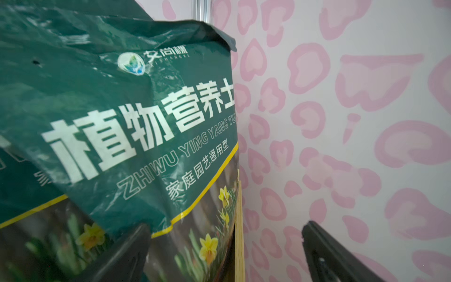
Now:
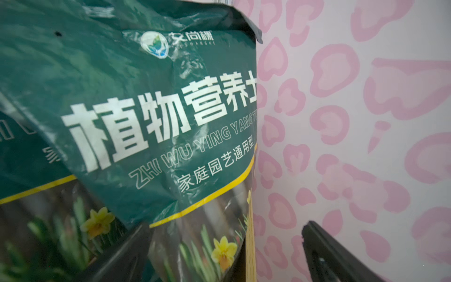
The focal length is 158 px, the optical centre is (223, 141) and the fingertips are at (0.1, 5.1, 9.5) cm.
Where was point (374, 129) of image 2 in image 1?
[347, 121]
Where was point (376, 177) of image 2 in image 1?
[352, 165]
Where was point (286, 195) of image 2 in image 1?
[275, 189]
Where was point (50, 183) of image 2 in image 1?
[44, 204]
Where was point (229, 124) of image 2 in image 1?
[206, 130]
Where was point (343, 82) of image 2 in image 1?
[317, 79]
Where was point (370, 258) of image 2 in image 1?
[352, 240]
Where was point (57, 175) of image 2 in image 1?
[49, 196]
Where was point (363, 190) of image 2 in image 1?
[342, 179]
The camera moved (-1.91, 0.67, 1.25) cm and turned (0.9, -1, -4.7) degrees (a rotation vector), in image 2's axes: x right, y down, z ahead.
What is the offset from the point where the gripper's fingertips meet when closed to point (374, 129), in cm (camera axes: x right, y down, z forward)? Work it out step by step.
Same point in image 1: (347, 121)
Lens distortion: small
Corrected for the turn = (347, 121) rotated by (-0.9, 1, 4.7) degrees = (352, 134)
Disparity in x = 352 - 374 = -22 px
Pixels from centre = 352 - 223 = 129 px
Depth = (focal length * move right - pixels from centre * move ahead) / disparity = (158 * (-1.91) - 129 * 1.25) / (-22) = (-301.78 - 161.25) / (-22) = -463.03 / (-22) = 21.0 cm
Right of the camera = (x - centre x) * depth / focal length = (374 - 223) * 21.0 / 158 = 20.1 cm
Down from the camera = (y - centre y) * depth / focal length = (129 - 141) * 21.0 / 158 = -1.6 cm
From the fingertips = (right, down, depth) - fingertips = (20.1, -1.6, 21.0) - (0.1, 5.1, 9.5) = (20.0, -6.7, 11.5) cm
Between the fingers? no
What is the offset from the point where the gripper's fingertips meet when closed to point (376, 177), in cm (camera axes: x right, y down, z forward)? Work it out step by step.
Same point in image 1: (352, 165)
Lens distortion: small
Corrected for the turn = (352, 165) rotated by (-0.9, 1, 4.7) degrees = (355, 179)
Disparity in x = 355 - 376 = -21 px
Pixels from centre = 355 - 223 = 132 px
Depth = (focal length * move right - pixels from centre * move ahead) / disparity = (158 * (-1.91) - 132 * 1.25) / (-21) = (-301.78 - 165) / (-21) = -466.78 / (-21) = 22.2 cm
Right of the camera: about 21.5 cm
Down from the camera: about 4.6 cm
From the fingertips = (right, down, depth) - fingertips = (21.5, 4.6, 22.2) - (0.1, 5.1, 9.5) = (21.4, -0.5, 12.7) cm
Between the fingers? no
